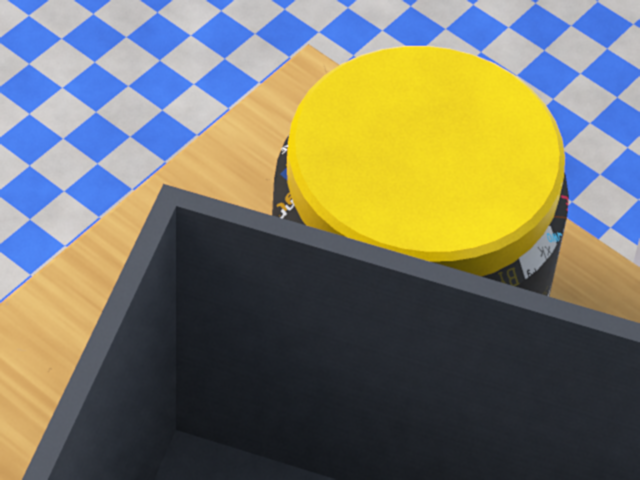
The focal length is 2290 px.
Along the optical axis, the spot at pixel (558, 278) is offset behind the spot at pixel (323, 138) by 10.5 cm.
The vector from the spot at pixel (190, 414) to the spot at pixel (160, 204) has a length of 10.6 cm.
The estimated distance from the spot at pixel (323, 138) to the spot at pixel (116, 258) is 12.8 cm.
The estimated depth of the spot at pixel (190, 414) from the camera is 72.2 cm.
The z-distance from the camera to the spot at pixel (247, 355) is 68.5 cm.
